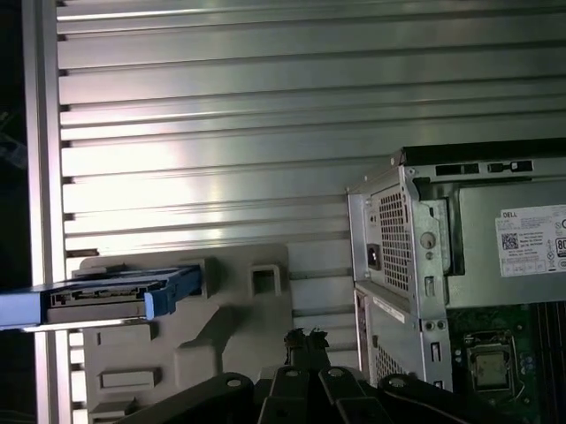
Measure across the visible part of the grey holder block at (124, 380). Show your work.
Physical size ~ 5.9 cm
Edges: (99, 382), (157, 379)
Size in pixels = sqrt((157 - 99)**2 + (382 - 379)**2) = 58 px
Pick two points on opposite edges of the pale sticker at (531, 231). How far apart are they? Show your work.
Physical size ~ 4.3 cm
Edges: (530, 207), (535, 274)
Size in pixels = sqrt((535 - 530)**2 + (274 - 207)**2) = 67 px
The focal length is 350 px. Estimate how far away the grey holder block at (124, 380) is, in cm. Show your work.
Depth = focal length * physical size / size in pixels = 350 * 5.9 / 58 = 35.6 cm
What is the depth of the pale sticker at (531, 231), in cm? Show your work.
Depth = focal length * physical size / size in pixels = 350 * 4.3 / 67 = 22.5 cm
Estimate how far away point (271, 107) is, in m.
0.382
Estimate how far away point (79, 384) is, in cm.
36.3
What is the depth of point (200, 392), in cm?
10.0
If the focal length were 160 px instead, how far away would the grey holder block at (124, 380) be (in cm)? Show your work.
Depth = focal length * physical size / size in pixels = 160 * 5.9 / 58 = 16.3 cm
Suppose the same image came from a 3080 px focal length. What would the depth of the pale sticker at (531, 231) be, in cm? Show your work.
Depth = focal length * physical size / size in pixels = 3080 * 4.3 / 67 = 197.7 cm
